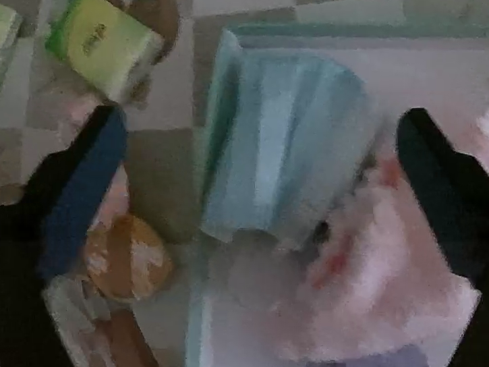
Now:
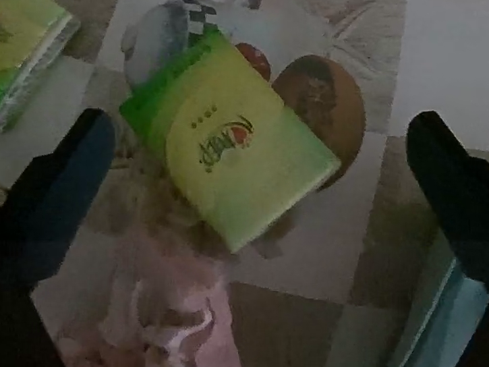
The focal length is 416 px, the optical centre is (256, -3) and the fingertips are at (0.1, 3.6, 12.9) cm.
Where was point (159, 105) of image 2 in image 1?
[62, 34]
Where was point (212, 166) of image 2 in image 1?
[90, 52]
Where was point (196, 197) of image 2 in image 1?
[86, 73]
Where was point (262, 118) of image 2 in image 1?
[109, 21]
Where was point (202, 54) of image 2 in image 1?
[78, 1]
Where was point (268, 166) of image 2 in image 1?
[116, 43]
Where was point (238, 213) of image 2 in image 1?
[108, 73]
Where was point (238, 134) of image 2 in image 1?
[99, 32]
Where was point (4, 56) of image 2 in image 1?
out of view
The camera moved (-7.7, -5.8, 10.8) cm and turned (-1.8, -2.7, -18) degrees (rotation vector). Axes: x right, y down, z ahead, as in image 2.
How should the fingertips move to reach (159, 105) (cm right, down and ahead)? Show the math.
In image 1: (62, 34)
Lens distortion: noticeable, but triangulation still works here
Corrected for the turn = (62, 34) rotated by (1.8, 2.7, 18) degrees = (85, -37)
Parallax in y = -37 - 105 = -142 px
Pixels from centre = -37 - (-3) = -34 px
Depth = (focal length · move down - pixels from centre · move ahead) / parallax = (416 · (-5.8) - (-34) · 10.8) / (-142) = (-2412.8 - (-367.2)) / (-142) = -2045.6 / (-142) = 14.4 cm
Right of the camera ≈ -3.5 cm
Down from the camera ≈ 3.9 cm
Offset = (right, down, depth) - fingertips = (-3.5, 3.9, 14.4) - (0.1, 3.6, 12.9) = (-3.6, 0.3, 1.5) cm
If I closed now, would that point be between the fingertips? maybe
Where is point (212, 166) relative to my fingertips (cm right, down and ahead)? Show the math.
In image 1: (90, 52)
Lens distortion: noticeable, but triangulation still works here
Corrected for the turn = (90, 52) rotated by (1.8, 2.7, 18) degrees = (106, -12)
Parallax in y = -12 - 166 = -178 px
Pixels from centre = -12 - (-3) = -9 px
Depth = (focal length · move down - pixels from centre · move ahead) / parallax = (416 · (-5.8) - (-9) · 10.8) / (-178) = (-2412.8 - (-97.2)) / (-178) = -2315.6 / (-178) = 13.0 cm
Right of the camera ≈ -1.5 cm
Down from the camera ≈ 5.6 cm
Offset = (right, down, depth) - fingertips = (-1.5, 5.6, 13.0) - (0.1, 3.6, 12.9) = (-1.6, 2.0, 0.1) cm
If I closed now, would that point be between the fingertips? no
